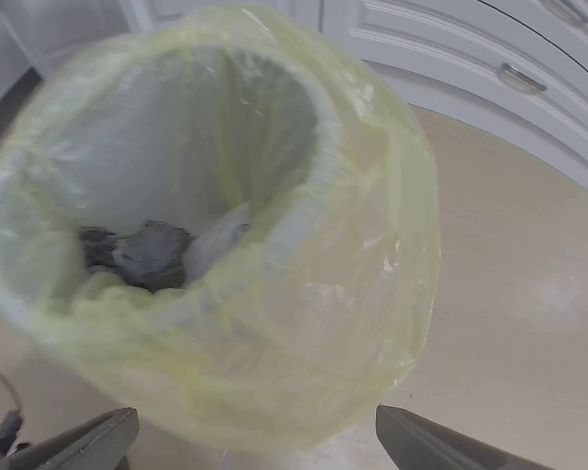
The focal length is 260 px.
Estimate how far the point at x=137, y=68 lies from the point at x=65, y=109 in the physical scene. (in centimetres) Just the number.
6.3
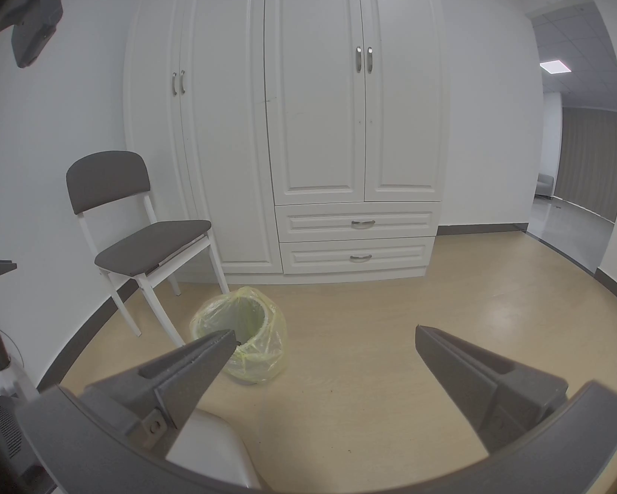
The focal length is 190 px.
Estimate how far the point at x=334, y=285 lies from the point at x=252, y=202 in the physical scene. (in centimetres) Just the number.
59.3
